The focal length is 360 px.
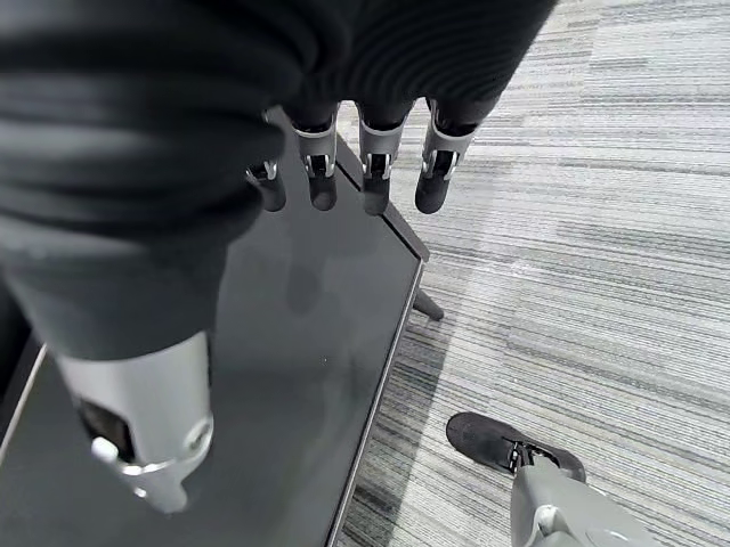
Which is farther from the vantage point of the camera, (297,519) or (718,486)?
(718,486)

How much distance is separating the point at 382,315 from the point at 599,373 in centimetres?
35.3

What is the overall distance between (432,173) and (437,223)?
1.924ft

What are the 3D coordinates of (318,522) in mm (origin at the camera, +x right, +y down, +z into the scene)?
(-29, 240, 371)

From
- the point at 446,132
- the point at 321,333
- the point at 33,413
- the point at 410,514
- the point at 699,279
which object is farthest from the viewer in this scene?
the point at 410,514

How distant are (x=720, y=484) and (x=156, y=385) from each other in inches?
24.84

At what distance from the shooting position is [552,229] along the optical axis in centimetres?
59.6

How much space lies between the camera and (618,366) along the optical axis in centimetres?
49.9

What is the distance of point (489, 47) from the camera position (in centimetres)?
7.6

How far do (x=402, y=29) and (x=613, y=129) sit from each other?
0.711 meters

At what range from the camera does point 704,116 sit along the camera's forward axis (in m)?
0.531

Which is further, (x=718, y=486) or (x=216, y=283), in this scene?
(x=718, y=486)

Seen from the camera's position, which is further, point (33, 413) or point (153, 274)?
point (33, 413)

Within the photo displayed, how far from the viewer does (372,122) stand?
131 millimetres

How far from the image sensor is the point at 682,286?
19.21 inches

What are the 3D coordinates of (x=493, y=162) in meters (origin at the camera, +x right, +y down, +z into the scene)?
(0.277, -0.241, 0.683)

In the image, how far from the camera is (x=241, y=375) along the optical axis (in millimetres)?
233

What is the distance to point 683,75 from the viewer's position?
0.561 metres

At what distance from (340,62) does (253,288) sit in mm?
169

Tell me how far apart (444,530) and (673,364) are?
15.56 inches

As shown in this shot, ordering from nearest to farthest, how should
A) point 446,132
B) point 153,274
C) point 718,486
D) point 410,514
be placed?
point 153,274, point 446,132, point 718,486, point 410,514

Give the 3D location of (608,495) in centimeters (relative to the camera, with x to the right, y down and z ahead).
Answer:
(33.9, 26.7, 46.4)

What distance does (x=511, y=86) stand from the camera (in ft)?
2.333
